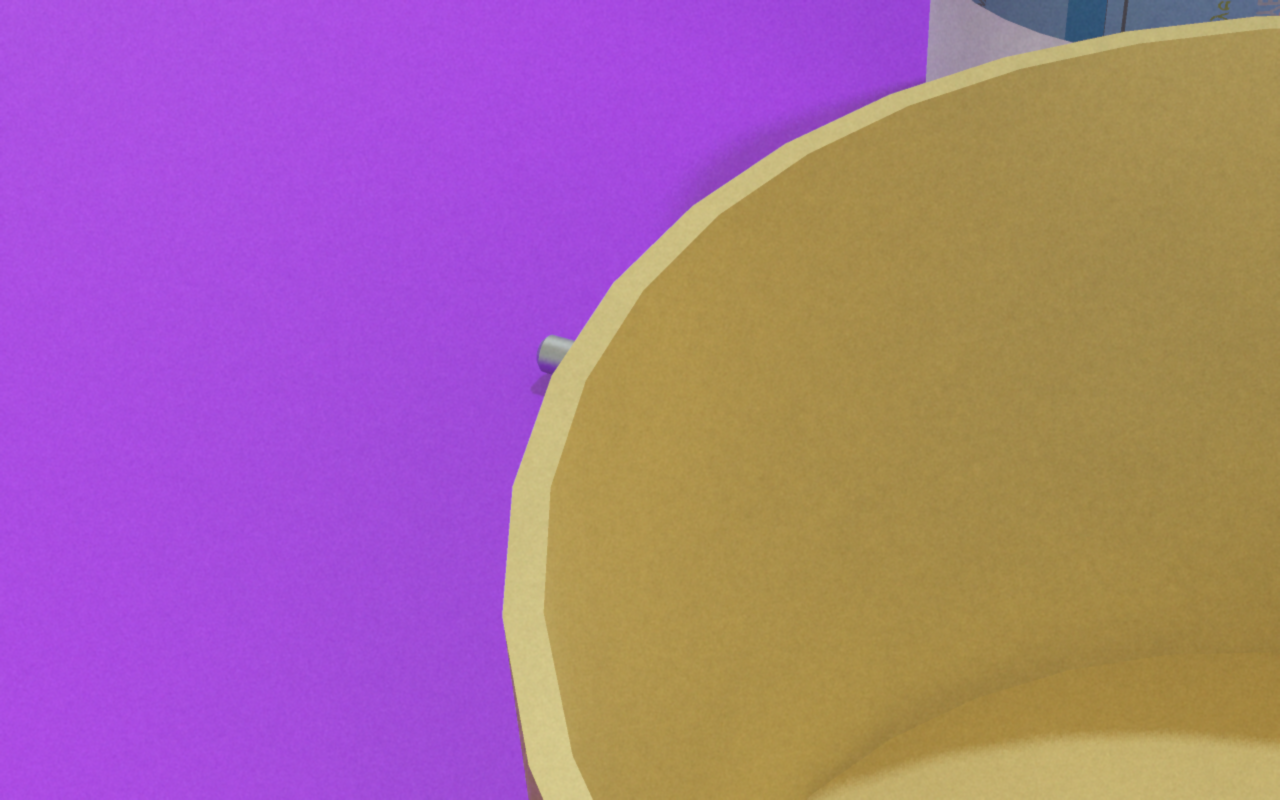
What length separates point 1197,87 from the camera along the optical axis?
0.708ft

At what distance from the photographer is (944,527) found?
0.786 ft

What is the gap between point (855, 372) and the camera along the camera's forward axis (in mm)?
216

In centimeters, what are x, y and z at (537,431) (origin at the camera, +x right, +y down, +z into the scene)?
(-0.8, 0.3, 16.1)

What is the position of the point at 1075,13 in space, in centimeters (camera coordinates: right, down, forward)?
(7.2, -6.4, 32.8)

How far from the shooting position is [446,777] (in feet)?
0.847

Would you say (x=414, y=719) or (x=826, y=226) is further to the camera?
(x=414, y=719)

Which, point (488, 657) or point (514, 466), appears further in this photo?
point (514, 466)

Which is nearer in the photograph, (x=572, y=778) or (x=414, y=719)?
(x=572, y=778)

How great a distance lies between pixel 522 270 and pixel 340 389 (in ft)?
0.147

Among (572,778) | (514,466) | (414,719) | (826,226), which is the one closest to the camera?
(572,778)

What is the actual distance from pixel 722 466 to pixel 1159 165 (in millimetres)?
62

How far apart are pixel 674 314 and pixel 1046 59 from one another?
0.055 m

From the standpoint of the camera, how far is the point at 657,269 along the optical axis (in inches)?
7.07

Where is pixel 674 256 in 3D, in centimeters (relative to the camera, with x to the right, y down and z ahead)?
(0.3, -1.3, 18.1)

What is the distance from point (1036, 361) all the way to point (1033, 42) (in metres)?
0.121

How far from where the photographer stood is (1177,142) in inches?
8.64

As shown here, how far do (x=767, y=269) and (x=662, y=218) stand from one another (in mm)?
172

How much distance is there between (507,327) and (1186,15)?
12.4cm

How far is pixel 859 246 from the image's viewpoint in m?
0.207

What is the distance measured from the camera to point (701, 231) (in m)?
0.184

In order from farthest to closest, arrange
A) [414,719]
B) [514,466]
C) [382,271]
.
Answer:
[382,271] → [514,466] → [414,719]

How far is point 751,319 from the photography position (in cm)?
19.8
